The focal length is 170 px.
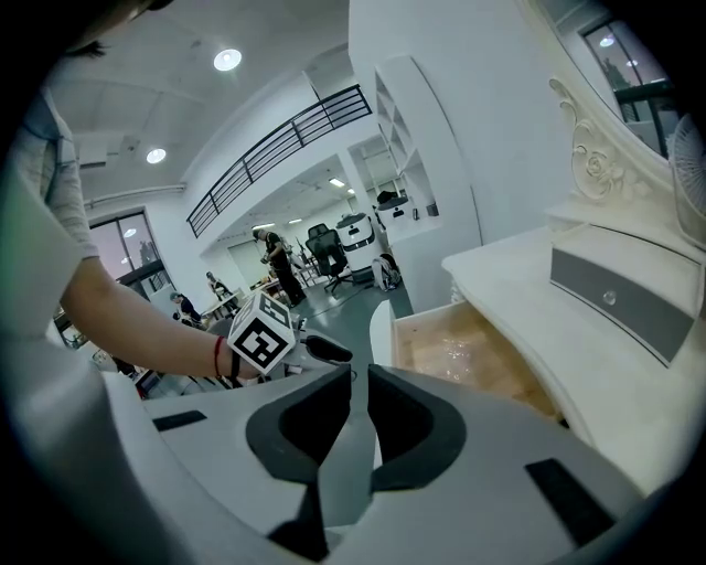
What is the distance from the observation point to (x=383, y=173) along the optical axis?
391.0 cm

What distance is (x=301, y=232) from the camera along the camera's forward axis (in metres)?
5.24

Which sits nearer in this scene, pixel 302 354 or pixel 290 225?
pixel 302 354

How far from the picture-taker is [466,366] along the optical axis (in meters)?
0.29

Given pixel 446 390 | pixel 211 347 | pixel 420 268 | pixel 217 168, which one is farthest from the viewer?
pixel 217 168

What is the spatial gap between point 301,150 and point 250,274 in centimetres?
448.8

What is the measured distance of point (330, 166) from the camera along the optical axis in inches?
120.02

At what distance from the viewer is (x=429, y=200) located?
4.725 ft

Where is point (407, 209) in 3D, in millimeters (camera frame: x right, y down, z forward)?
(748, -1082, 2242)

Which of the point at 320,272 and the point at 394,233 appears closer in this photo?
the point at 394,233

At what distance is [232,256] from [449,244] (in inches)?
246.50

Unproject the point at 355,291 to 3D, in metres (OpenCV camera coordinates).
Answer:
(-0.005, 0.129, 2.549)

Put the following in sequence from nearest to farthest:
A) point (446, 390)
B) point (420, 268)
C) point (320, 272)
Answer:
point (446, 390) → point (420, 268) → point (320, 272)

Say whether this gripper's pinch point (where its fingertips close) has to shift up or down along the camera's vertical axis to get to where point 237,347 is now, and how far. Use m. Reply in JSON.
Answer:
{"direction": "down", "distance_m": 0.026}

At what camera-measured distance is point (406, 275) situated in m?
1.14

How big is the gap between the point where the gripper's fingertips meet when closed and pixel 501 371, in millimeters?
343

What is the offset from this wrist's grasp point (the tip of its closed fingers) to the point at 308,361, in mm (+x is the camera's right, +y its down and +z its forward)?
(-61, 59, 114)

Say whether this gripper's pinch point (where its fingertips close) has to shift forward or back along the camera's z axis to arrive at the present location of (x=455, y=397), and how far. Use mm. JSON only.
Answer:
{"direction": "back", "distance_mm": 48}

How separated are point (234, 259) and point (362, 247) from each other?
4.91 meters

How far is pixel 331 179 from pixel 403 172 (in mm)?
2958

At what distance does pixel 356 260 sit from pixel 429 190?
151.6 centimetres

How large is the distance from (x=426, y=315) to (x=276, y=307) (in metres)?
0.34

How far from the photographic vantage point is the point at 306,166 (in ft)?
9.28

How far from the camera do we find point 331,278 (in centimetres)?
326.9

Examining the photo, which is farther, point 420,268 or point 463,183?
point 420,268

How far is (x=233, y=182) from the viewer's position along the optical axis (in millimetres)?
3175

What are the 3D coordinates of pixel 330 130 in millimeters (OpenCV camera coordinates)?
(-488, -2899, 2479)
